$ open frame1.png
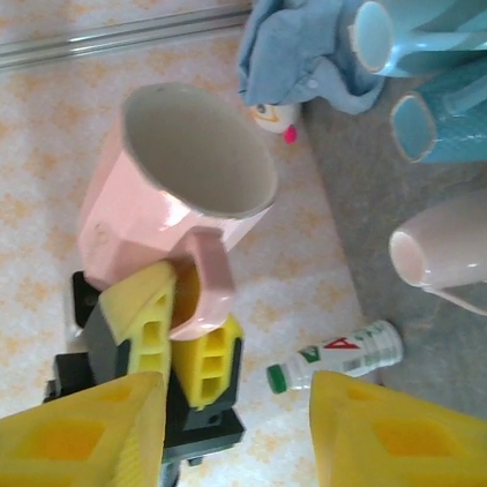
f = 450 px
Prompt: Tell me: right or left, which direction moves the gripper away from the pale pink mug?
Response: Left.

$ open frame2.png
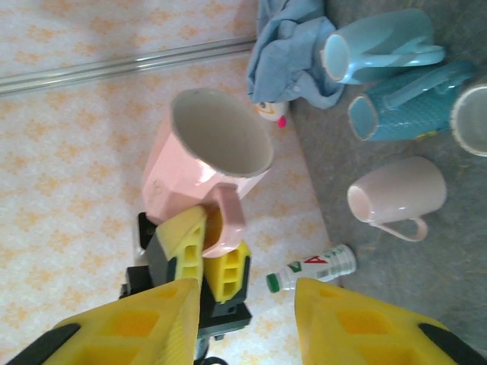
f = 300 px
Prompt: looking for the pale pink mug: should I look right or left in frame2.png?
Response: Right.

